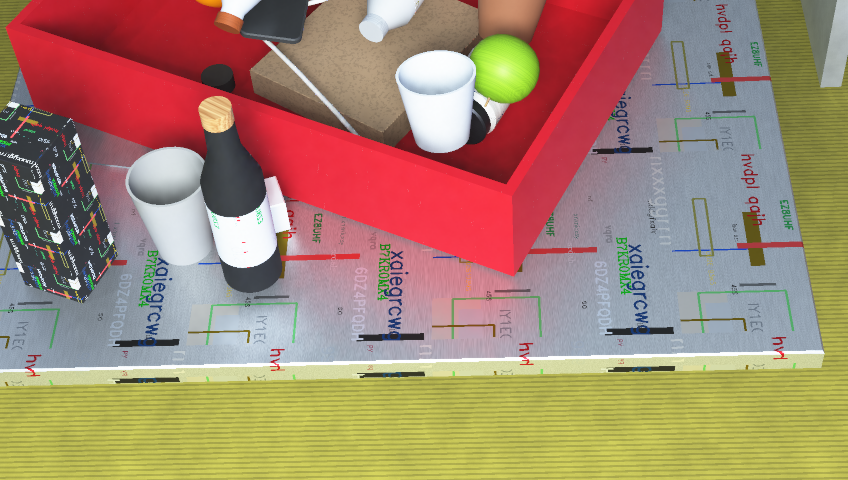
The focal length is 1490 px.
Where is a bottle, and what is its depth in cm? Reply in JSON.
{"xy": [237, 203], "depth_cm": 139.6}
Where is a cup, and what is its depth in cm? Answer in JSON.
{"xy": [177, 221], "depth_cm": 146.2}
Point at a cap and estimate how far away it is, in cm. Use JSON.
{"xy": [219, 77], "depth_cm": 167.3}
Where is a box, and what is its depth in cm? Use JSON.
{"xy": [360, 64], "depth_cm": 164.5}
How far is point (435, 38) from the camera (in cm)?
166.5
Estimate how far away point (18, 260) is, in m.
1.489
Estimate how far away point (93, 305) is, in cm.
149.9
